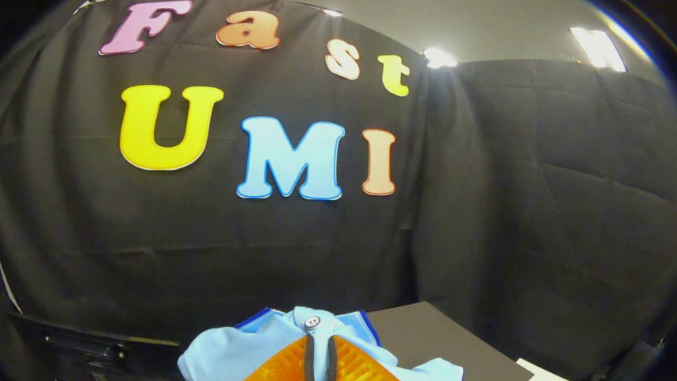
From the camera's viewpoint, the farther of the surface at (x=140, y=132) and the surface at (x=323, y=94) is the surface at (x=323, y=94).
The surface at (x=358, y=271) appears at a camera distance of 39.8 inches.
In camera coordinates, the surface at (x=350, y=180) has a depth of 38.5 inches.
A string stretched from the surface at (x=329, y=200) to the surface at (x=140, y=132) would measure 27.3 inches.
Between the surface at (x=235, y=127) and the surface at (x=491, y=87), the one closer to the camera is the surface at (x=235, y=127).
